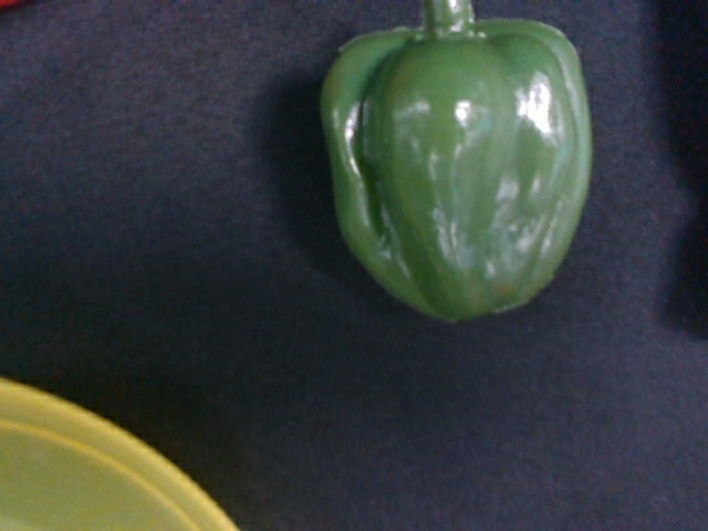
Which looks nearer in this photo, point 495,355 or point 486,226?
point 486,226

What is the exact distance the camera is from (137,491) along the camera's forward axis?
153 millimetres

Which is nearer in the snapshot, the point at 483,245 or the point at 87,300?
the point at 483,245

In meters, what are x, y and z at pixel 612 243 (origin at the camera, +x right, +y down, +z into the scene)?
(0.059, -0.005, 0.156)

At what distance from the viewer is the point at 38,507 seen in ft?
0.508

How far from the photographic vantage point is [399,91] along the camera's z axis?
0.384 feet

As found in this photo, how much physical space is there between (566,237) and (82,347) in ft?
0.365

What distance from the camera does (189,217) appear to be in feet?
0.518

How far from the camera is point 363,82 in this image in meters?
0.124

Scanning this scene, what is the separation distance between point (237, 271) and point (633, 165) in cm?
9.5

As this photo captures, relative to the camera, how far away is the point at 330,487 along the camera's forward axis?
15.7 cm

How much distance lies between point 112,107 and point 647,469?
0.491 ft

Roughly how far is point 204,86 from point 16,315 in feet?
0.227

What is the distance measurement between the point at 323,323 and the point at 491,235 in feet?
0.165

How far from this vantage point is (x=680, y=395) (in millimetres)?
156

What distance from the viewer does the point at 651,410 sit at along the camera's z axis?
156 mm

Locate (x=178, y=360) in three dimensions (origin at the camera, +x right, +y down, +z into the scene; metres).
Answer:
(-0.041, 0.022, 0.158)

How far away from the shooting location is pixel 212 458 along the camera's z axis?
15.8 centimetres

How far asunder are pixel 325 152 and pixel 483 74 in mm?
51

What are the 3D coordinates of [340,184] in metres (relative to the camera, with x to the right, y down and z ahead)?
(-0.003, -0.016, 0.131)
